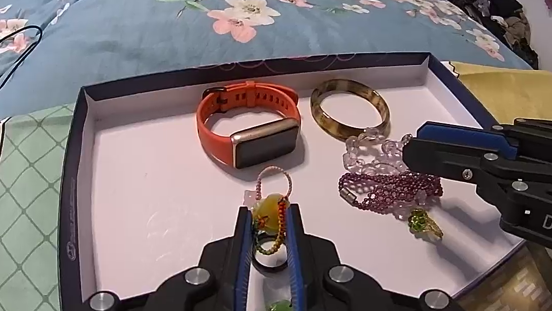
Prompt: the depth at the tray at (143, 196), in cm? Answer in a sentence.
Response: Relative to the camera, the tray at (143, 196) sits at a depth of 16.6 cm.

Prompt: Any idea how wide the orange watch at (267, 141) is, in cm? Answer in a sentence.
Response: The orange watch at (267, 141) is approximately 6.5 cm in width.

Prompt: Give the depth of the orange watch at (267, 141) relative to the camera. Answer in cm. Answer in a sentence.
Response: The distance between the lens and the orange watch at (267, 141) is 17.9 cm.

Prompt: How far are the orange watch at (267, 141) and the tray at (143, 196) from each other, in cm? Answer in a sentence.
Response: The Euclidean distance from the orange watch at (267, 141) to the tray at (143, 196) measures 7.9 cm.

